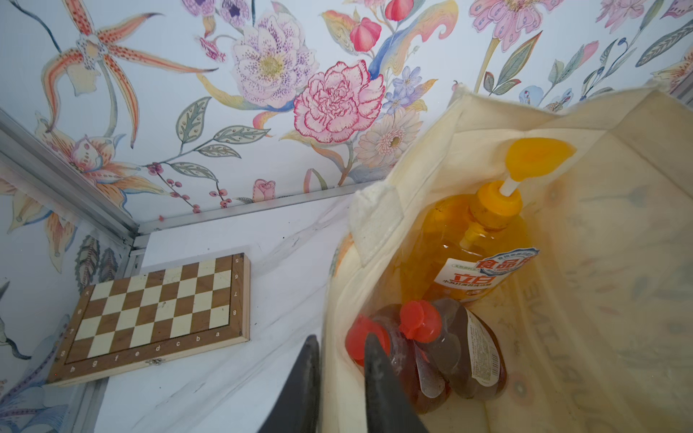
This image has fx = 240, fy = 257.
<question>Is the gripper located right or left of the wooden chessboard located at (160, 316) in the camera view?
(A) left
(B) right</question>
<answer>(B) right</answer>
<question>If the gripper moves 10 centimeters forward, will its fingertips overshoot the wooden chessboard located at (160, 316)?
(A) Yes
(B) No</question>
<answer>(B) No</answer>
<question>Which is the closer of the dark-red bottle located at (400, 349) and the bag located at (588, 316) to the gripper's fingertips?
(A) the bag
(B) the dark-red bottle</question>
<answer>(B) the dark-red bottle</answer>
